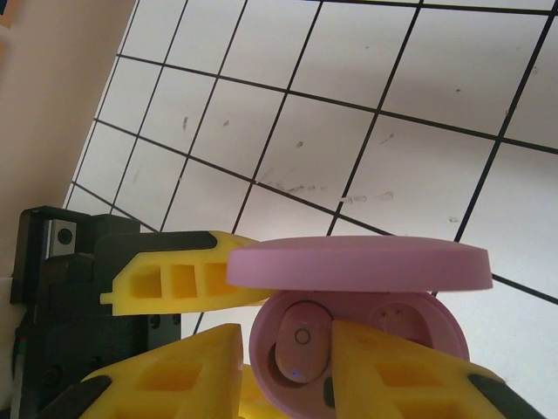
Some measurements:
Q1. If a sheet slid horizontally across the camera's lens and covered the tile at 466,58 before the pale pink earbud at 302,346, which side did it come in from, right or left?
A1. right

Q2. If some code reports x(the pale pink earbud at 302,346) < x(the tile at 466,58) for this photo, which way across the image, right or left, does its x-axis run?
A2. right

